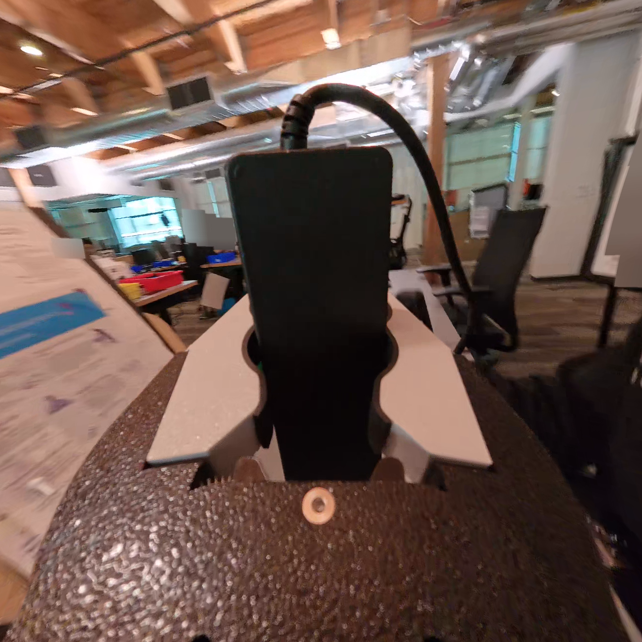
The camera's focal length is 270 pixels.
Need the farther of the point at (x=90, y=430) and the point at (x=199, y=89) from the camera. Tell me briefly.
It would be the point at (x=199, y=89).
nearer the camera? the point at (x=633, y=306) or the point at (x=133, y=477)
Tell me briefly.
The point at (x=133, y=477) is the nearer one.
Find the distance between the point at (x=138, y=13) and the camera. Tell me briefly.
About 2.93m.
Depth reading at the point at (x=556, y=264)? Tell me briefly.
Around 3.48m.
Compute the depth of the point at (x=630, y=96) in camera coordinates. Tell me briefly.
It's roughly 2.77m from the lens.
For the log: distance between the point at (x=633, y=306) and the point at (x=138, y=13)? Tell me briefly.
5.92m or so.
